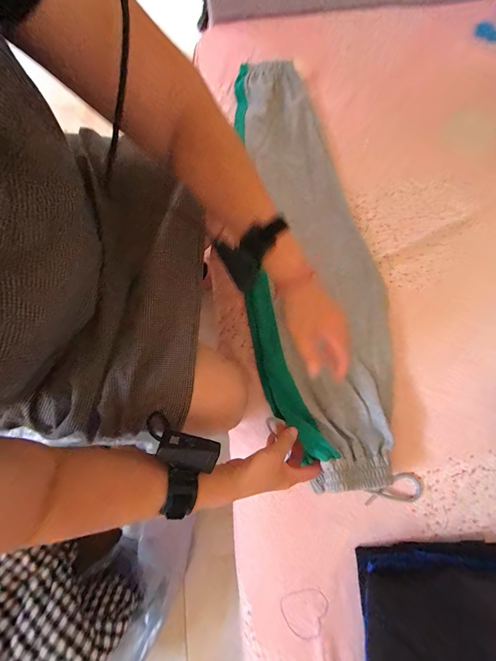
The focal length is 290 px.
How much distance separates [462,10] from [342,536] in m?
1.197

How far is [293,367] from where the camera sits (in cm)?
51.5

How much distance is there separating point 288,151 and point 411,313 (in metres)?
0.432

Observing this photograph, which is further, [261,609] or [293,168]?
[293,168]

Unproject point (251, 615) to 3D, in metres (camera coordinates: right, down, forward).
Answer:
(0.007, 0.452, 0.473)

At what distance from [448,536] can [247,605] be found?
34.6cm

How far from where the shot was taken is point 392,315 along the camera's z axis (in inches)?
21.38

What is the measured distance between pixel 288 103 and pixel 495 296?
600 mm

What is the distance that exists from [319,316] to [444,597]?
45.1 centimetres

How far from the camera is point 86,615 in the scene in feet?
1.865

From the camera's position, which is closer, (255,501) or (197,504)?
(197,504)

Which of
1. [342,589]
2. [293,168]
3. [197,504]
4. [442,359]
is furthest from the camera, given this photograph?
[293,168]

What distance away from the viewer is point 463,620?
15.77 inches

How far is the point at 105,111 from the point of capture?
28.0 centimetres

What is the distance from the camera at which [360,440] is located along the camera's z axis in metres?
0.452

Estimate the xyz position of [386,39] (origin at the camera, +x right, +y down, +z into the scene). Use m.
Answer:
(0.337, -0.706, 0.652)

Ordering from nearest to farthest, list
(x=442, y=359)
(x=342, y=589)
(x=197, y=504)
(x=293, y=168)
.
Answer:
(x=197, y=504), (x=342, y=589), (x=442, y=359), (x=293, y=168)

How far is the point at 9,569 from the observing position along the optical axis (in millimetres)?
577

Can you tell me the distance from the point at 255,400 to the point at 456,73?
0.887 meters

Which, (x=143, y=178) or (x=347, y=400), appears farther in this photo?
(x=347, y=400)

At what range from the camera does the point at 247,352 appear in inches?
21.43

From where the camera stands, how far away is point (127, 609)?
0.620m

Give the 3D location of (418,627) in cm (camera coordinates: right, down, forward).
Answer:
(24.6, 42.4, 41.8)
